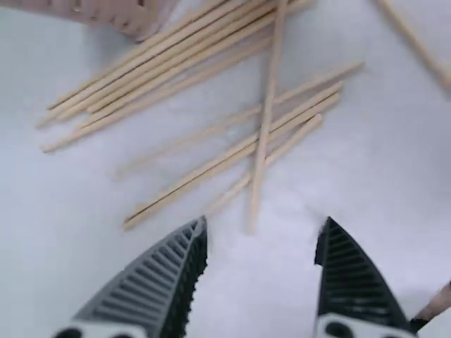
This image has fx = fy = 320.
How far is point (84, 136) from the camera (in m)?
0.251
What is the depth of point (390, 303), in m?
0.082
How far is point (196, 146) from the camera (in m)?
0.236
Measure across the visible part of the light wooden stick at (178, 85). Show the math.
Actual size: about 19.5 cm
Edges: (47, 151), (271, 40)
Size in the image = sqrt((271 - 47)^2 + (151 - 40)^2) = 250 px
